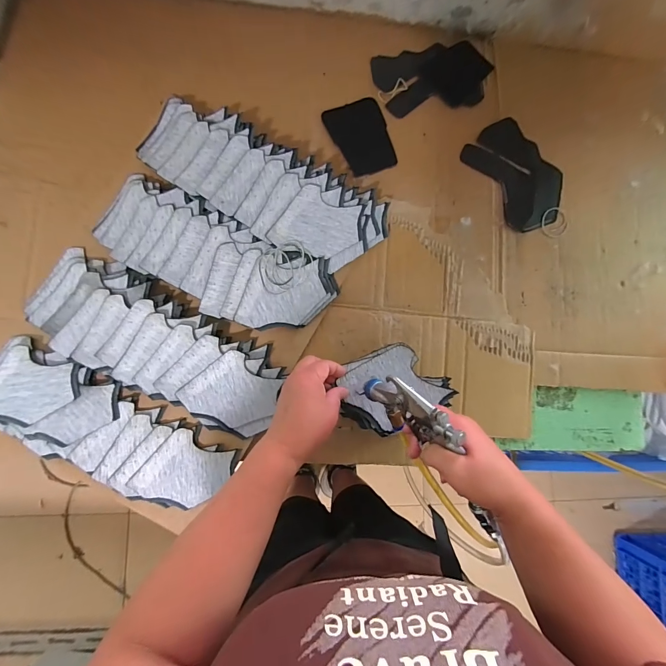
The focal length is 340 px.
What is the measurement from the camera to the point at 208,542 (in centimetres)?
31.7

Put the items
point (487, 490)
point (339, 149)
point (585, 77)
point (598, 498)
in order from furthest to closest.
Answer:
point (598, 498)
point (585, 77)
point (339, 149)
point (487, 490)

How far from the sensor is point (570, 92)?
0.608m

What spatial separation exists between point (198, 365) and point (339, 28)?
612 mm

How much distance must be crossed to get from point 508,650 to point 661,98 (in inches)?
35.56

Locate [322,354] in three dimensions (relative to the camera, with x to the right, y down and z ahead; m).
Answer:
(-0.016, 0.033, 0.510)

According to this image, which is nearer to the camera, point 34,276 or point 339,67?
point 34,276

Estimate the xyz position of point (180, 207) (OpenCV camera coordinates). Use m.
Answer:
(-0.217, -0.178, 0.482)

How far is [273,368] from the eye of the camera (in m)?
0.496

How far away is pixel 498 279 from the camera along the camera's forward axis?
0.553m

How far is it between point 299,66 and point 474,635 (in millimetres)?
748

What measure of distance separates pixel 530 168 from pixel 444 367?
1.220 feet

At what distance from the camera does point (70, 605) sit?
3.622 feet

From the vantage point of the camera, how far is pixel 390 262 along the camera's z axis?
0.536 meters

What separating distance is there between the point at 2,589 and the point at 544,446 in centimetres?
162.7

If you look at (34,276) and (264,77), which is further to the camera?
(264,77)

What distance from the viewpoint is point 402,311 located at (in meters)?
0.530

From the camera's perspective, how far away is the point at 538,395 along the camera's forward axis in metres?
0.553

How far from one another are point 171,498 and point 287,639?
32.1 centimetres

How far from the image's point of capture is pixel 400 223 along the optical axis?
1.788ft

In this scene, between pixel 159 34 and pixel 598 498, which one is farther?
pixel 598 498

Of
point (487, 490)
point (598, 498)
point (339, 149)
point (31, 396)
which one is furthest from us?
point (598, 498)

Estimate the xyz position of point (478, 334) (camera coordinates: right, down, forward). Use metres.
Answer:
(0.228, 0.002, 0.534)
